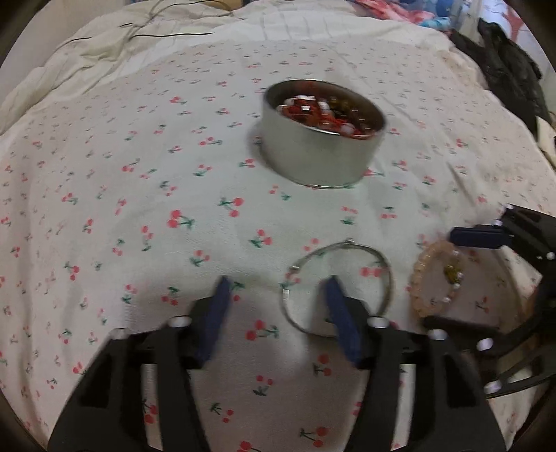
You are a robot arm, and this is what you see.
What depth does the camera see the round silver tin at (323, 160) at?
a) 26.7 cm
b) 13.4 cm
b
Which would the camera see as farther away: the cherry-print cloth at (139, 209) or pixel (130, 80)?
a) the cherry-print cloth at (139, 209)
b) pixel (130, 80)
b
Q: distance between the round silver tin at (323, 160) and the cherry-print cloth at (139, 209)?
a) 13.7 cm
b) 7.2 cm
a
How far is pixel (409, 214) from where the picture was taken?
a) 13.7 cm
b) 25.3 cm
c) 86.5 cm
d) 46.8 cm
a
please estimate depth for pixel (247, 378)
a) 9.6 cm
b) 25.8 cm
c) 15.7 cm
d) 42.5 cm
a
